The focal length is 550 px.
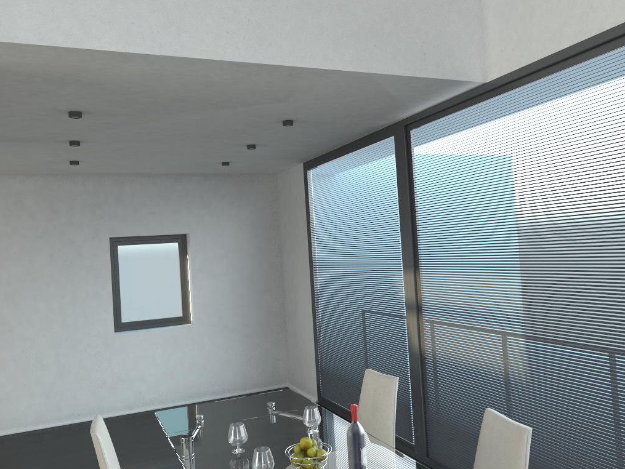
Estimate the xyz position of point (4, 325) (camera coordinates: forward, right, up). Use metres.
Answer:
(5.71, -3.22, -0.95)

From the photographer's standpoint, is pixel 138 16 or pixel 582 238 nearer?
pixel 138 16

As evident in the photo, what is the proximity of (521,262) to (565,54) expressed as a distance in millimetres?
1192

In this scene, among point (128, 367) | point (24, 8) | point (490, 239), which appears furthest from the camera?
point (128, 367)

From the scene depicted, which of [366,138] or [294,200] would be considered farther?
[294,200]

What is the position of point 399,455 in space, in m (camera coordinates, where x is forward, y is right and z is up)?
(2.54, 0.41, -1.03)

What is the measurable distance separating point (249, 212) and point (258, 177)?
1.51 ft

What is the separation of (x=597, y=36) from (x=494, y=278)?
1492mm

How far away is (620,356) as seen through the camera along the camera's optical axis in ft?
8.89

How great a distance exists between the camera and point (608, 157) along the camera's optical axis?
2724 millimetres

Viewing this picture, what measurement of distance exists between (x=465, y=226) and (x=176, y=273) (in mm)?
4041

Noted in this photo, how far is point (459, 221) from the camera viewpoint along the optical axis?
379 cm

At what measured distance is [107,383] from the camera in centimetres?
608

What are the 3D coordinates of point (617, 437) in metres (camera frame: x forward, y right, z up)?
(2.72, 1.52, -1.01)

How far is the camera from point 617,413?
271cm

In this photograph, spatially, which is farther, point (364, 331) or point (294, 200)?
point (294, 200)

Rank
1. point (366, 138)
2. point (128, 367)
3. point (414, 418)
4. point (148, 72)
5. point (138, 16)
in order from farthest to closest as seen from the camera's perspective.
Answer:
1. point (128, 367)
2. point (366, 138)
3. point (414, 418)
4. point (148, 72)
5. point (138, 16)

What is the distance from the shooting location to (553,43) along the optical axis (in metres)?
2.96

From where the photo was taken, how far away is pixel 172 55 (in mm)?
2658

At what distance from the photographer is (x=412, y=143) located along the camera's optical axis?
14.0 feet

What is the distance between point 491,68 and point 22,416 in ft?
18.4

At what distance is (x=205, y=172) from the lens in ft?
21.0

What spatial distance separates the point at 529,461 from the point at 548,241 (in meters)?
1.33
